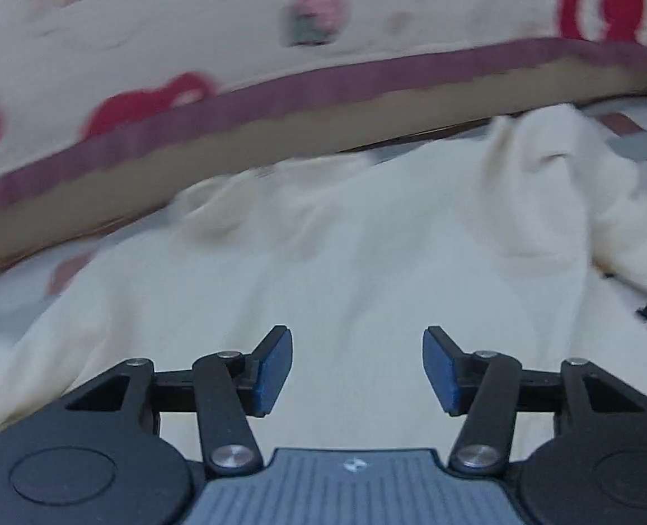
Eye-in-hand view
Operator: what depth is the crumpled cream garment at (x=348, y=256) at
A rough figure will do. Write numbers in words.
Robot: thirty-eight centimetres
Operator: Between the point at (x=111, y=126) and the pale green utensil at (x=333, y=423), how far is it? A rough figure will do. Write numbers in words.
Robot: not in this picture
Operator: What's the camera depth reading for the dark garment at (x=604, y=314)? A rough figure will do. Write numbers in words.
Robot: not in view
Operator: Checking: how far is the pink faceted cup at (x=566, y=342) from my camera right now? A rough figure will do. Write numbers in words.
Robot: pink faceted cup not visible
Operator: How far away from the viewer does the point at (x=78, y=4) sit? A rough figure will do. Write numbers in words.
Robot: thirty-four centimetres
